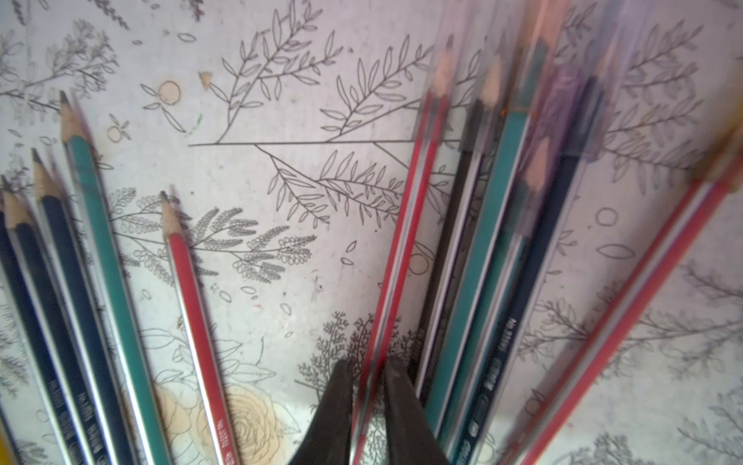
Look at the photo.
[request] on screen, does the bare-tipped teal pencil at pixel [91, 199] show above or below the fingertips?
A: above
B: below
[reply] A: above
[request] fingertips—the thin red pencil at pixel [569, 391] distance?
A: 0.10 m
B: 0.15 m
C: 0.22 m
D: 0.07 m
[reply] D: 0.07 m
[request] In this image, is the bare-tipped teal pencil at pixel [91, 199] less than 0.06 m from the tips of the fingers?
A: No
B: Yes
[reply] A: No
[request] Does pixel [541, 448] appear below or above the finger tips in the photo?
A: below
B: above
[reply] A: below
